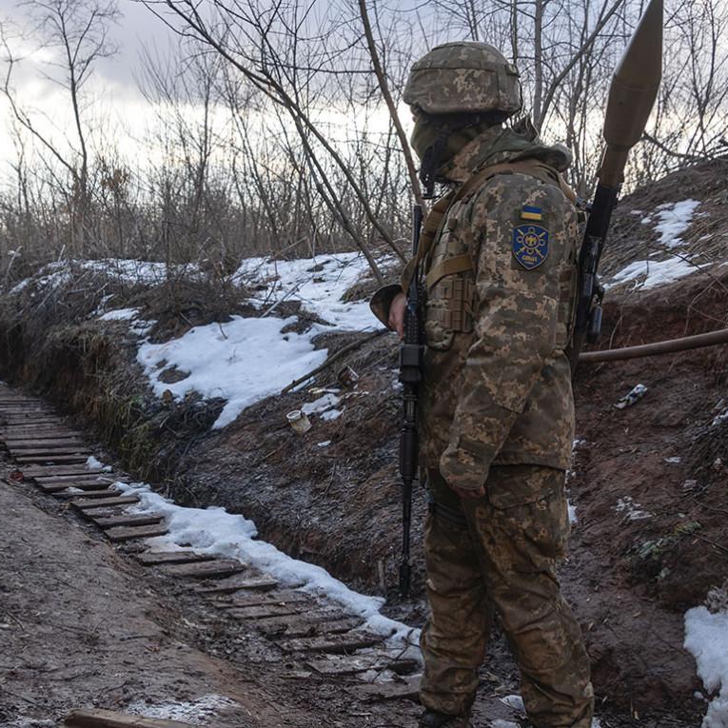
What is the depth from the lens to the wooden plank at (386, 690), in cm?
377.3
